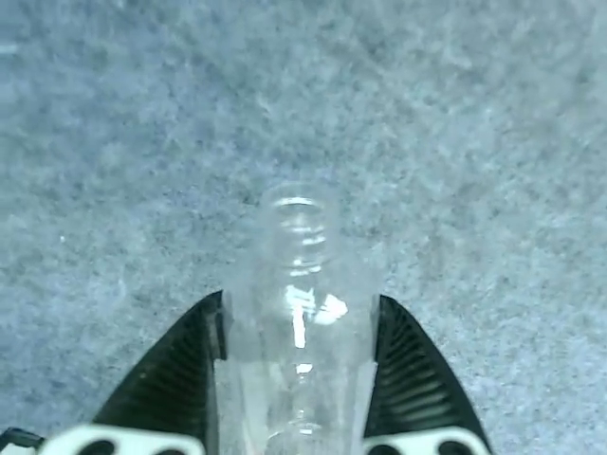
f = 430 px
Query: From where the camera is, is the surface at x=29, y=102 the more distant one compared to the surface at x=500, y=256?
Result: no
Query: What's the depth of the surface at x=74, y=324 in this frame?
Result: I'd estimate 14.6 cm.
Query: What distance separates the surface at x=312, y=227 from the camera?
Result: 13.2 cm or so.
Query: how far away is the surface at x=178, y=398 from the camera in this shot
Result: Looks like 8.6 cm.
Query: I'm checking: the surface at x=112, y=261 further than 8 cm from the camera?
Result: yes
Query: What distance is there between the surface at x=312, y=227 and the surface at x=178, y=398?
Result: Best guess: 6.3 cm.
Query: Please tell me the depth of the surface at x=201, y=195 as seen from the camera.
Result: Somewhere near 13.4 cm.
